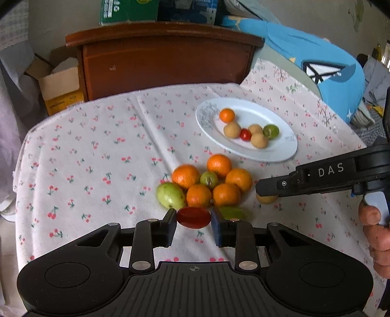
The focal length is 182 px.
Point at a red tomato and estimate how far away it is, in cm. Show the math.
Pixel: (193, 217)
Edge pixels: (192, 229), (194, 207)
Size in pixels = √((194 - 192)² + (229 - 207)²) = 22 px
Physical size ≈ 1.9 cm
Depth = focal length × physical size / size in pixels = 182 × 1.9 / 22 = 15.7 cm
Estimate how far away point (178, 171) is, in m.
0.21
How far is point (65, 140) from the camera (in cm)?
25.4
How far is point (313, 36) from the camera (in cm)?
27.7
